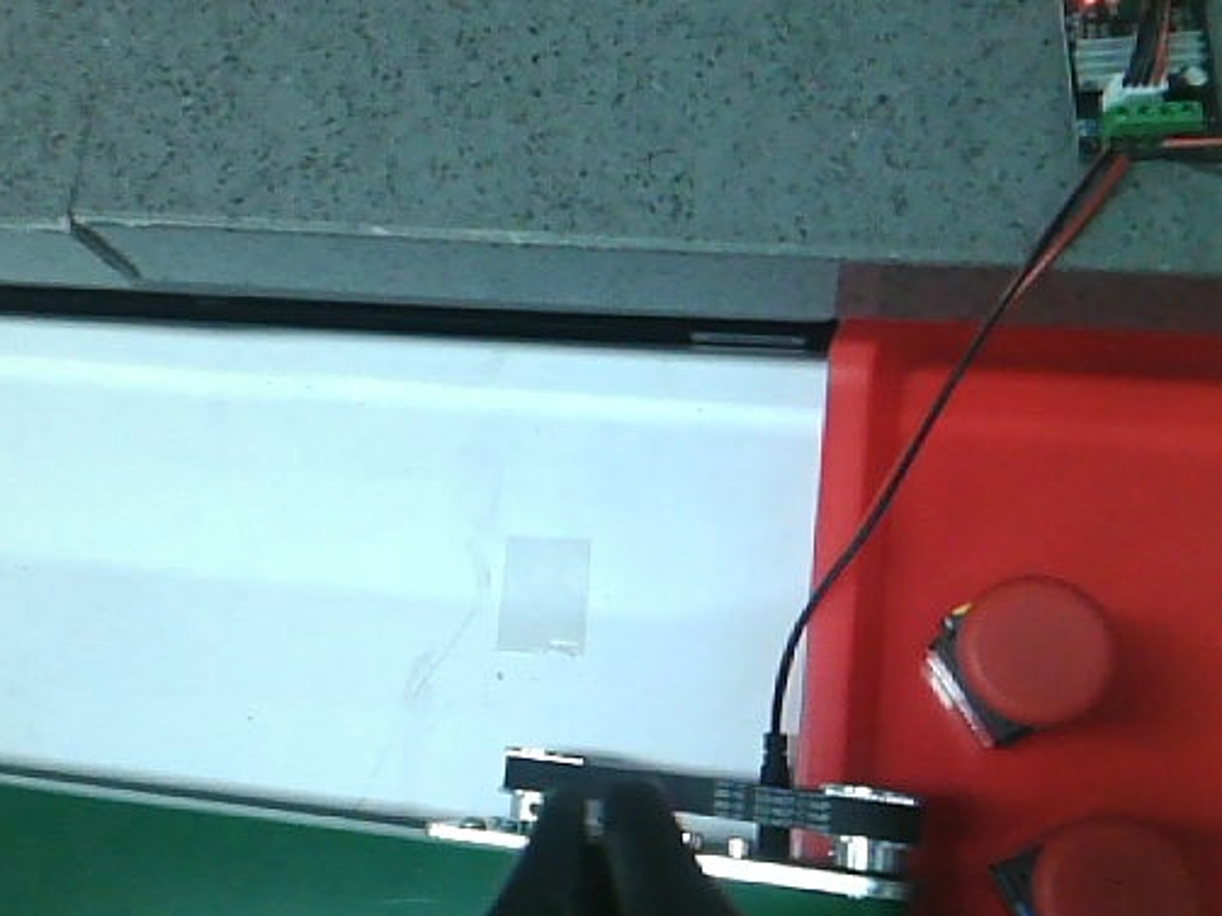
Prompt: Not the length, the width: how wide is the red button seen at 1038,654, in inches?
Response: 1.4

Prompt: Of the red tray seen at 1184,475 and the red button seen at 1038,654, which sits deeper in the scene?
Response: red tray

